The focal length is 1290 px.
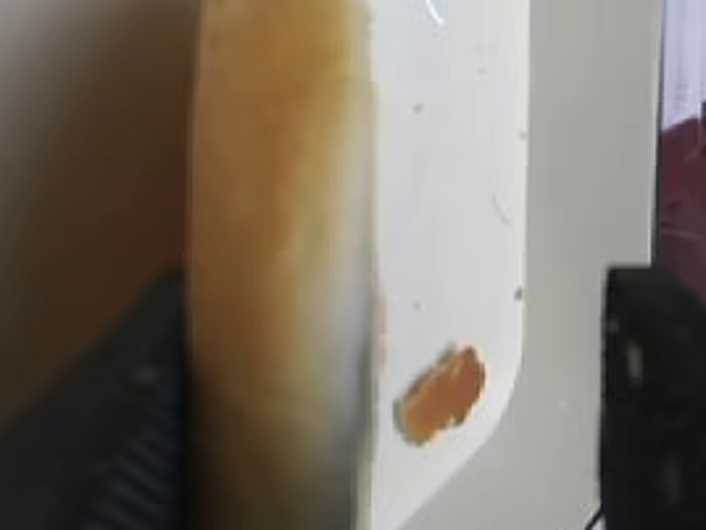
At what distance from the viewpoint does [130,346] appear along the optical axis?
0.102m

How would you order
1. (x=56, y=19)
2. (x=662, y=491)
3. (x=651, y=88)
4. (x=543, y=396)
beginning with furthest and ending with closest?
1. (x=543, y=396)
2. (x=651, y=88)
3. (x=56, y=19)
4. (x=662, y=491)

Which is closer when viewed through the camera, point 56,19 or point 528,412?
point 56,19

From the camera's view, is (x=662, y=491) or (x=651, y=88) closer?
(x=662, y=491)

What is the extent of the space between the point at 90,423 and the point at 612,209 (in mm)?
179

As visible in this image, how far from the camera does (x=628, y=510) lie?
11.2 cm

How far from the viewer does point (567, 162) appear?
25.3 centimetres

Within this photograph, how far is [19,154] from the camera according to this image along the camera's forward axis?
14.7 centimetres

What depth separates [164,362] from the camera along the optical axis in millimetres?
100

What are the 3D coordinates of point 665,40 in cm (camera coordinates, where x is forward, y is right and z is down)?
(23.8, 5.9, -4.2)

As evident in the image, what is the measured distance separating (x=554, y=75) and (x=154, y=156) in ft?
0.349

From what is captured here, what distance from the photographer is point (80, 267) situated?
0.159 metres

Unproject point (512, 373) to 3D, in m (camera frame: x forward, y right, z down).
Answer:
(0.272, 0.033, 0.022)

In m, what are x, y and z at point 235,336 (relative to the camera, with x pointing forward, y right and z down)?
(0.108, -0.010, 0.006)

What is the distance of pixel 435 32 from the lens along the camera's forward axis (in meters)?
0.215

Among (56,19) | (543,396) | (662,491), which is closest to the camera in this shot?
(662,491)

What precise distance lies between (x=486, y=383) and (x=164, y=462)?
17.0cm

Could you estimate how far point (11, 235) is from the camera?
0.488 feet

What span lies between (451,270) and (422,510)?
1.79 inches

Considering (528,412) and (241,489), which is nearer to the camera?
(241,489)

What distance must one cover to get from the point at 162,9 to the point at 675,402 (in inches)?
3.50

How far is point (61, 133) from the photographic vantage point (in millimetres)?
151

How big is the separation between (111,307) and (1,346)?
17 mm
